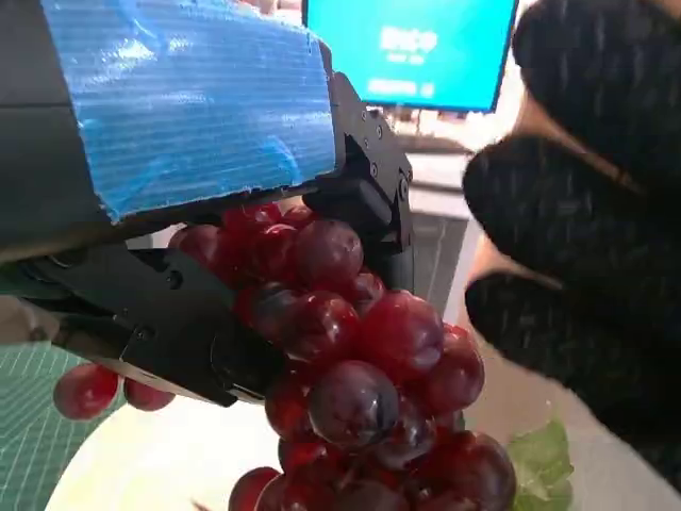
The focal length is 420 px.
Could you estimate how far the spot at pixel (x=169, y=421) is from the camera? Use meters.
Seen from the camera, the spot at pixel (x=169, y=421) lies at a depth of 0.285m.
Point to the plate.
(x=150, y=463)
